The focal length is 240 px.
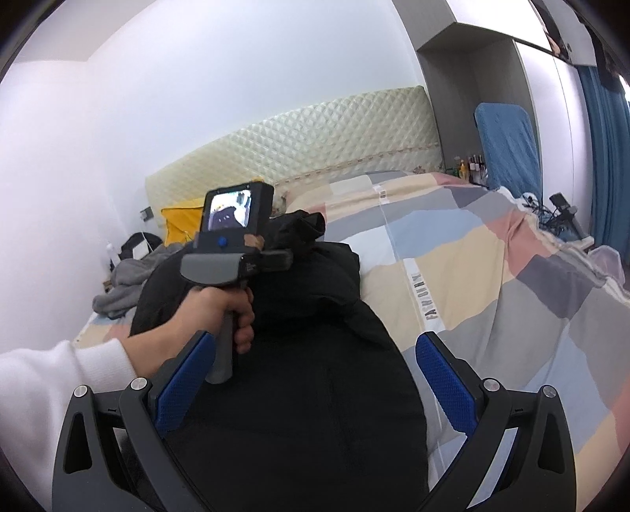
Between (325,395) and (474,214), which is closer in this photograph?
(325,395)

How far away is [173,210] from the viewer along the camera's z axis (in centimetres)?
114.3

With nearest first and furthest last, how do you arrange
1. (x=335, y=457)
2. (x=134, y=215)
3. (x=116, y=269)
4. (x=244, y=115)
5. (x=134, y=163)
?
(x=335, y=457)
(x=116, y=269)
(x=244, y=115)
(x=134, y=163)
(x=134, y=215)

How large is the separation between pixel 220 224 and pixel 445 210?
59.5 cm

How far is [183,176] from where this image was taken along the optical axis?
1.166 m

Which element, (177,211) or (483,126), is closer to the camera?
(483,126)

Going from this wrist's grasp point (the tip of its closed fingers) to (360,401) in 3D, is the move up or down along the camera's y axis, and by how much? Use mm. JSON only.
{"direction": "down", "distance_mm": 107}

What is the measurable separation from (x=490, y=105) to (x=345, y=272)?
0.931 metres

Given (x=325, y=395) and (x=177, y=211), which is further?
(x=177, y=211)

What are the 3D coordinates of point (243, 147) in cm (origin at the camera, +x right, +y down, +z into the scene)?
(-35.3, -58.9, 110.6)

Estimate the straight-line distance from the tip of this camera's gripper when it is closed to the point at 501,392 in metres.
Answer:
0.099

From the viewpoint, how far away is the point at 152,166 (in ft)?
4.006

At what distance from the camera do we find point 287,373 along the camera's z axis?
262 mm

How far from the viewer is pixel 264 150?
3.648 ft

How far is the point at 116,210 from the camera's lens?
1361 millimetres

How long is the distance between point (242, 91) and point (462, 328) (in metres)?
1.391

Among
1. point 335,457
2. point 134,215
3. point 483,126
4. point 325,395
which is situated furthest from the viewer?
point 134,215

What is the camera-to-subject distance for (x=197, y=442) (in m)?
0.167

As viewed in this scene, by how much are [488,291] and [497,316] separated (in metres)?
0.063

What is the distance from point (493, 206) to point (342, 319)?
0.554 meters

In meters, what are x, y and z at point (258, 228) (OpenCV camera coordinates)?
(-0.052, -0.033, 0.231)

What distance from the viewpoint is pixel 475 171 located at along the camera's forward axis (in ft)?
3.433

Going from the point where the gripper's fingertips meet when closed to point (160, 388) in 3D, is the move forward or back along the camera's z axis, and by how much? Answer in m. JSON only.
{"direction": "back", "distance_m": 0.065}

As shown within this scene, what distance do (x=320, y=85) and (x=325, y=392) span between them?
1311mm

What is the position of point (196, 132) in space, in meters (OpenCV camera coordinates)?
(-0.666, -0.750, 1.131)

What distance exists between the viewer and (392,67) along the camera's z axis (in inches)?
36.80

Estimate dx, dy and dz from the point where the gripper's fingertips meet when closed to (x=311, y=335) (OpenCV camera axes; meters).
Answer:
(-0.003, 0.064, 0.193)
